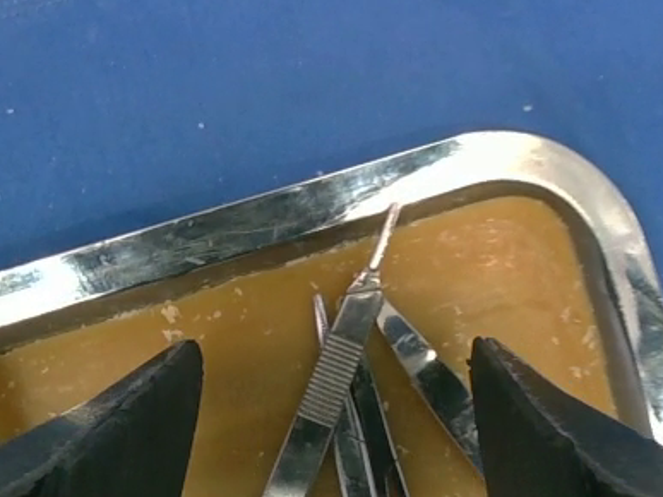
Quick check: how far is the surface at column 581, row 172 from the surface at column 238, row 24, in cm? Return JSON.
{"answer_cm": 9.2}
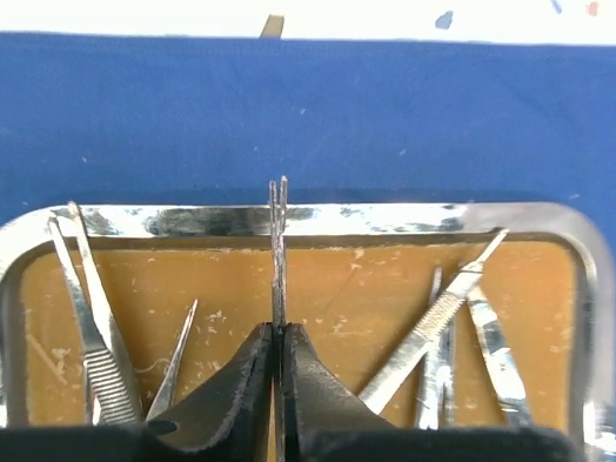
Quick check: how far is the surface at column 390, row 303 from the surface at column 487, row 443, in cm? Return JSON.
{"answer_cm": 15.8}
